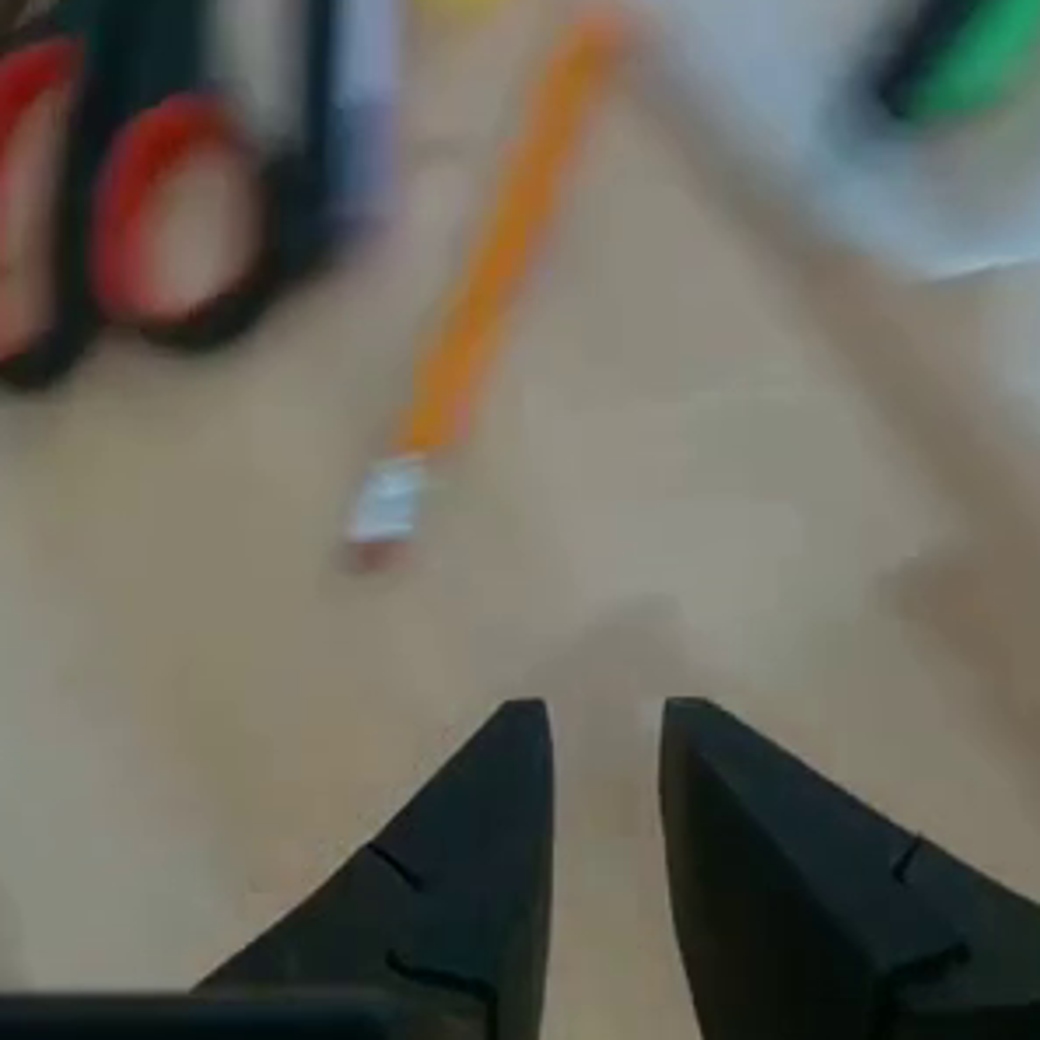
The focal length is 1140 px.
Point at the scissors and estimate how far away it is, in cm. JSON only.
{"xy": [117, 47], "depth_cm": 21.2}
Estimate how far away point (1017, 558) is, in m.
0.167
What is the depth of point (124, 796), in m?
0.202
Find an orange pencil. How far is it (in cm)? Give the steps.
Location: (467, 344)
Edges: (367, 562), (613, 5)
Apparent size = sqrt((613 - 367)^2 + (562 - 5)^2) = 609 px
Actual size ≈ 10.3 cm
Depth = focal length * actual size / apparent size = 1140 * 10.3 / 609 = 19.3 cm
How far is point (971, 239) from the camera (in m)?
0.172
